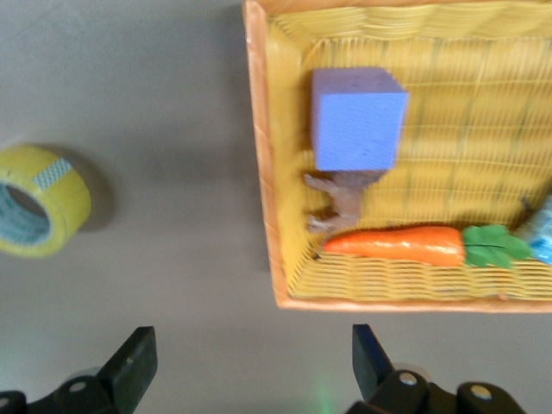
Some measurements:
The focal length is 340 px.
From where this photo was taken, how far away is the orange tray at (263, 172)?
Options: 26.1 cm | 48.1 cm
26.1 cm

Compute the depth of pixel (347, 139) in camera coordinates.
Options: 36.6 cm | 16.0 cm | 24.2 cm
24.2 cm

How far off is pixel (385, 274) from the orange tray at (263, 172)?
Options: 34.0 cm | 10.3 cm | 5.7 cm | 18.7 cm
18.7 cm

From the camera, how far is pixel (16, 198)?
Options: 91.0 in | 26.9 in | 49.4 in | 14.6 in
14.6 in

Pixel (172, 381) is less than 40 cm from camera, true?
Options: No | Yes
No

